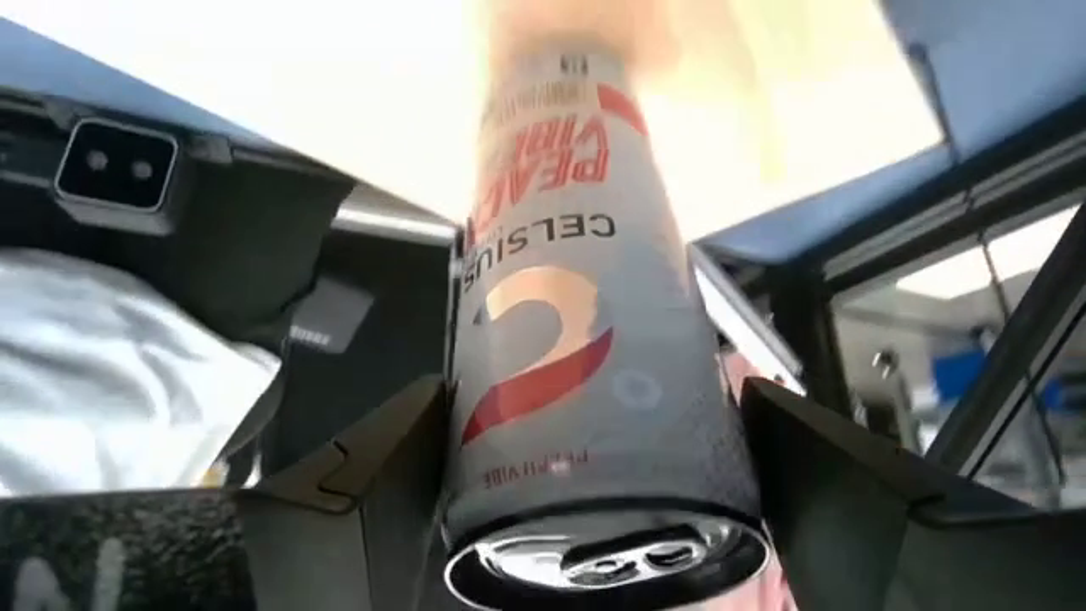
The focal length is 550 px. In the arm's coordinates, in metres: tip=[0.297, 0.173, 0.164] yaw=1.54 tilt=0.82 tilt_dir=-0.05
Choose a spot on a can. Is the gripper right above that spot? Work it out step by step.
Can: at (601, 489)
Spot straight below the gripper: (600, 127)
Offset right in the image ~ -0.003 m
Offset up in the image ~ 0.028 m, ignoring height (the point only appears below the landing spot because of the viewpoint)
Image right, in the arm's axes = (cos(yaw), sin(yaw)) = (cos(1.54), sin(1.54)) = (0.031, 1.000)
Image up, in the arm's axes = (-sin(yaw), cos(yaw)) = (-1.000, 0.031)
Move = offset right * image right + offset up * image up = -0.003 * (0.031, 1.000) + 0.028 * (-1.000, 0.031) = (-0.028, -0.002) m
New position = tip + move = (0.297, 0.173) + (-0.028, -0.002) = (0.269, 0.171) m
Distance to move = sqrt((-0.028)**2 + (-0.002)**2) = 0.028 m
Lined up (within 0.02 m)? 0.028 >= 0.02, so no
